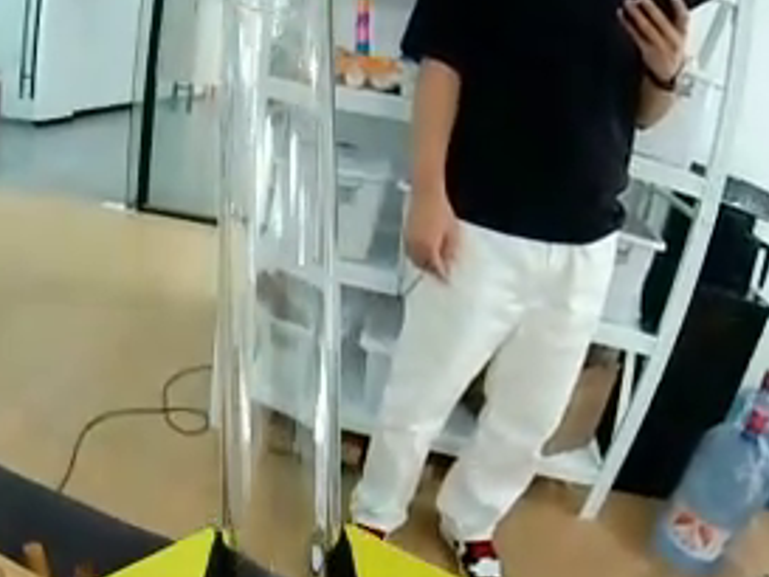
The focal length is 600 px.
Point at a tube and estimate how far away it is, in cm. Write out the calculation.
Pixel: (274, 280)
Edge pixels: (224, 431), (337, 429)
Size in the image = sqrt((337 - 224)^2 + (431 - 429)^2) = 113 px
True size ≈ 1.9 cm
Distance = focal length * true size / size in the image = 600 * 1.9 / 113 = 10.1 cm
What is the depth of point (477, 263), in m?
0.999
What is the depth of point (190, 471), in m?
1.582
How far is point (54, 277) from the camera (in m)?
2.551
